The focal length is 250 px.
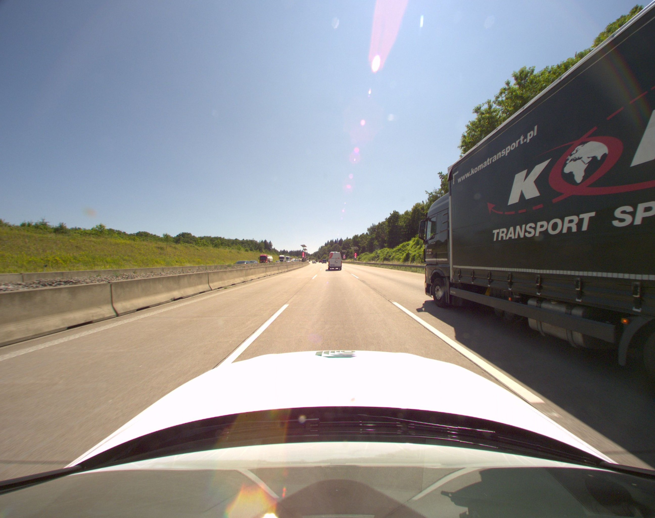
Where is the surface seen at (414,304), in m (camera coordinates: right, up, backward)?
(2.71, -1.52, -8.04)

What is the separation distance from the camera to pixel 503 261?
15.2 feet

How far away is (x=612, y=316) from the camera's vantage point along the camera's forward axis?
9.56 feet

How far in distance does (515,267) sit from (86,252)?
44.6 m

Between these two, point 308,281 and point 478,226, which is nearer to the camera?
point 478,226

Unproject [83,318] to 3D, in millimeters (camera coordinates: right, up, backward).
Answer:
(-6371, -1528, -6281)

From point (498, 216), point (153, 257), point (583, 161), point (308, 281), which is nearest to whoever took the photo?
point (583, 161)

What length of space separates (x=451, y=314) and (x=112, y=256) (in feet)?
150

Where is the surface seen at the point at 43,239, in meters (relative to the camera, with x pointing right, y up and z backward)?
(-34.96, 2.09, -29.67)

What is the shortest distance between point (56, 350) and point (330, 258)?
99.3 ft

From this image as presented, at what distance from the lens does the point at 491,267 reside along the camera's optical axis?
16.7 ft

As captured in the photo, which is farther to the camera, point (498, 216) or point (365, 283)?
point (365, 283)

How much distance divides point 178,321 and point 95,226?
49.6 meters

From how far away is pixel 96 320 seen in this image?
6556mm

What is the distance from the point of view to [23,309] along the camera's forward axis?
203 inches

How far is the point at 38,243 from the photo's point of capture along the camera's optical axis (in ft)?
94.4

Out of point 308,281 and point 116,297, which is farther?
point 308,281

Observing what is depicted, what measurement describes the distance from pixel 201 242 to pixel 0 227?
48.8m

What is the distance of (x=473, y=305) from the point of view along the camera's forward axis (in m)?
5.83

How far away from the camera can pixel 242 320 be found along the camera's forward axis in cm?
642

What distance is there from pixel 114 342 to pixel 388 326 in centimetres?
556

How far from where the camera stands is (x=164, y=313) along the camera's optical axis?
297 inches

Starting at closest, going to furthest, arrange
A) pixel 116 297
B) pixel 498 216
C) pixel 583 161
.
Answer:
pixel 583 161 < pixel 498 216 < pixel 116 297
